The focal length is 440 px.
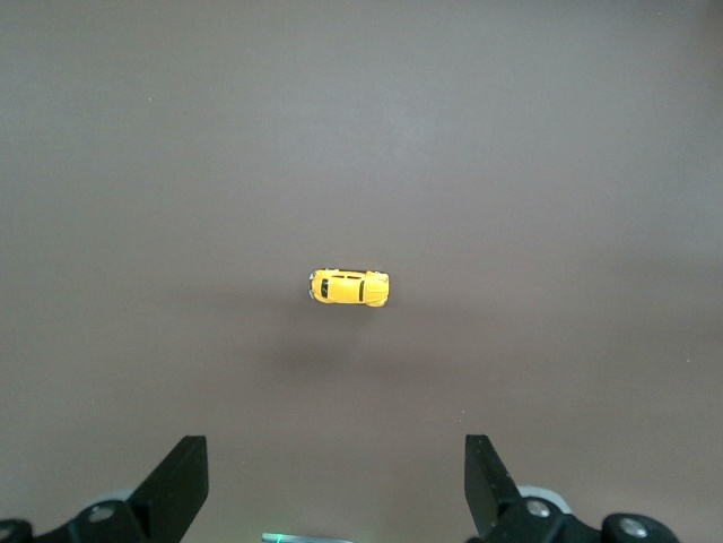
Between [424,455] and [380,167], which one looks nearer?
[380,167]

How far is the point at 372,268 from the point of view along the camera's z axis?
24.31 inches

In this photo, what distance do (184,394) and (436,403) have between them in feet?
1.233

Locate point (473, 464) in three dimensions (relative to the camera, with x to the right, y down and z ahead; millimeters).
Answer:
(34, 58, 135)

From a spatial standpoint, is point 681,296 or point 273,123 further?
point 681,296

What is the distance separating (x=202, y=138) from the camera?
1.918ft

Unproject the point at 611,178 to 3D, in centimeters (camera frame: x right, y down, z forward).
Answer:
(33.8, -13.4, 59.5)

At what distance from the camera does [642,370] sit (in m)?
0.644

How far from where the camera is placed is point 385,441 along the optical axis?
26.13 inches

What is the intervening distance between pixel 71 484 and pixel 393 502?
0.502 m

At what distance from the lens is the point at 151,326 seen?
2.070 ft

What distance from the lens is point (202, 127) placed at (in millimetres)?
582

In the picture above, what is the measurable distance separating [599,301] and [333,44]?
0.509 metres

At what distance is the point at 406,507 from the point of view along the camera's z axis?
68.3 cm

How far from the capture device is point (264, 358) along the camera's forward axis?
0.640m

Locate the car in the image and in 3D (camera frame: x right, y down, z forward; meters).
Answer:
(348, 287), at (-0.022, 0.015, 0.586)

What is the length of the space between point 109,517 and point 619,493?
78.9cm

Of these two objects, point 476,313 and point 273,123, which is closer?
point 273,123
